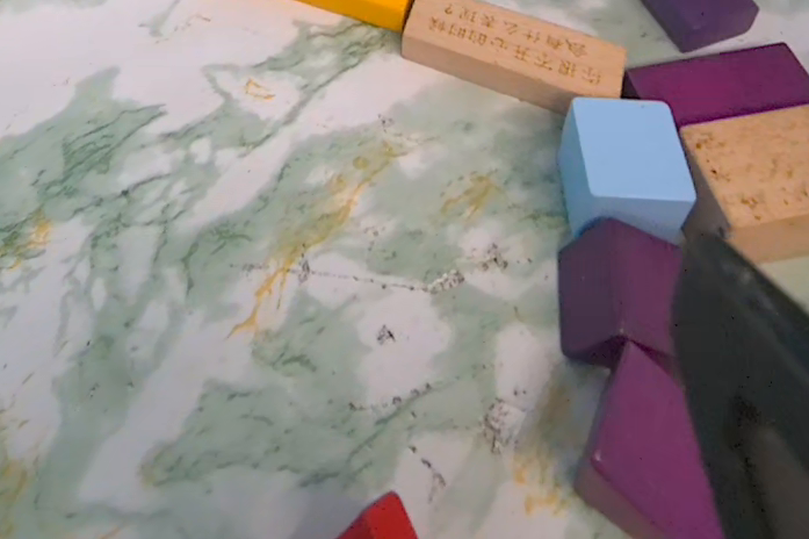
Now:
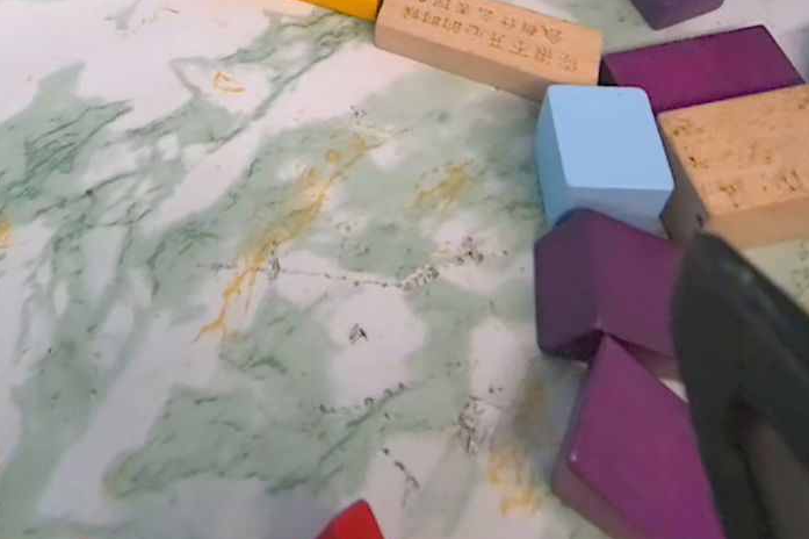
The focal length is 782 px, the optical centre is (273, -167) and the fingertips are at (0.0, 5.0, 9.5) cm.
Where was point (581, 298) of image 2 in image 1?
[605, 305]
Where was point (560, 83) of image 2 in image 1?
[583, 95]
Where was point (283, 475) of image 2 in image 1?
[314, 469]
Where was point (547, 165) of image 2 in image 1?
[571, 175]
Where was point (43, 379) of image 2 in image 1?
[82, 371]
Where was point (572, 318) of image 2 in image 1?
[596, 324]
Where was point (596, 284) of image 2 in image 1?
[619, 291]
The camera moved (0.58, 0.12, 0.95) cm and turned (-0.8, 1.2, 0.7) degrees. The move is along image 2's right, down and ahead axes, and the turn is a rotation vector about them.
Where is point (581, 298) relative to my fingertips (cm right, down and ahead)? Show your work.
Match in image 1: (605, 305)
Lens distortion: small
Corrected for the turn = (605, 305) rotated by (0.8, -1.2, -0.7) degrees = (589, 282)
Parallax in y = 282 - 298 = -16 px
Pixels from centre = 282 - (-167) = 449 px
Depth = (focal length * move down - pixels from centre * move ahead) / parallax = (782 * 0.12 - 449 * 0.95) / (-16) = (93.84 - 426.55) / (-16) = -332.71 / (-16) = 20.8 cm
Right of the camera: about 8.2 cm
Down from the camera: about 11.6 cm
Offset = (right, down, depth) - fingertips = (8.2, 11.6, 20.8) - (0.0, 5.0, 9.5) = (8.2, 6.6, 11.3) cm
Would the fingertips close on that exact spot? no
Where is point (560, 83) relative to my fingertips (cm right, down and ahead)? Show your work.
Match in image 1: (583, 95)
Lens distortion: small
Corrected for the turn = (583, 95) rotated by (0.8, -1.2, -0.7) degrees = (566, 77)
Parallax in x = 566 - 560 = 6 px, too small to triangulate
Depth: about 26.0 cm
Right of the camera: about 9.5 cm
Down from the camera: about 7.8 cm
Offset = (right, down, depth) - fingertips = (9.5, 7.8, 26.0) - (0.0, 5.0, 9.5) = (9.5, 2.8, 16.5) cm
Would the fingertips close on that exact spot? no
